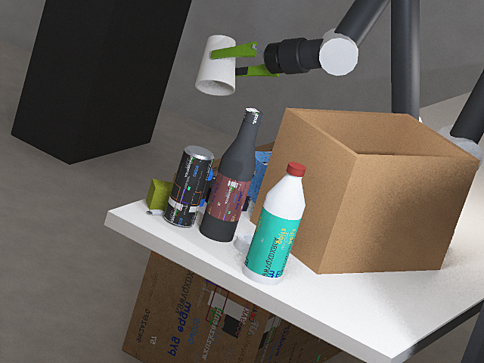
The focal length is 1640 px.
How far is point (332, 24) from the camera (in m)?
5.748
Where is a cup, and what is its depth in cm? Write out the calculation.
Pixel: (217, 69)
Edges: (215, 94), (216, 35)
Size in pixels = sqrt((216 - 215)^2 + (94 - 35)^2) = 59 px
True size ≈ 12.0 cm
Distance = focal length * true size / size in pixels = 1640 * 12.0 / 59 = 333.6 cm
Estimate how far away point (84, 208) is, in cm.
494.4
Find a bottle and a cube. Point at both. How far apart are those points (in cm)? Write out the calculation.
Bottle: pixel (276, 228), depth ≈ 263.3 cm
Cube: pixel (159, 194), depth ≈ 281.5 cm
Gap in the image plane ≈ 20.5 cm
Depth gap = 281.5 - 263.3 = 18.2 cm
Distance = sqrt(gap in the image plane^2 + depth gap^2) = sqrt(20.5^2 + 18.2^2) = 27.4 cm
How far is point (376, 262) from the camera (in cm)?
285.1
